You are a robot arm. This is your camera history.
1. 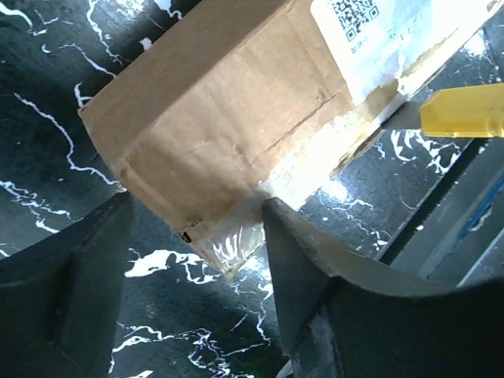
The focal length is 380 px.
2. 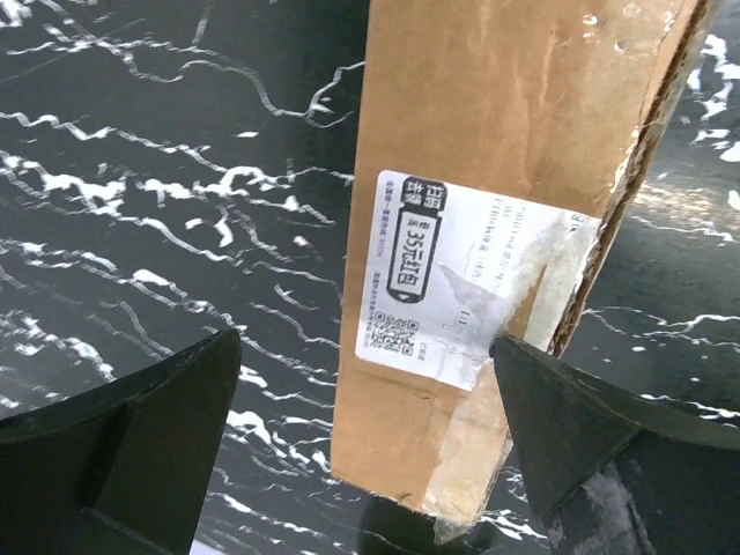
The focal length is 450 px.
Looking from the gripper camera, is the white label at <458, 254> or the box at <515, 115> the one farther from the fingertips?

box

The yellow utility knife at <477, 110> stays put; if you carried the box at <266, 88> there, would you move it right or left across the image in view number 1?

right

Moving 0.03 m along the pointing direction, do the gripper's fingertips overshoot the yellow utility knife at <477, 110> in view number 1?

Yes

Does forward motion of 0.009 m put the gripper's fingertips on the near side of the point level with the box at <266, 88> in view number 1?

Yes

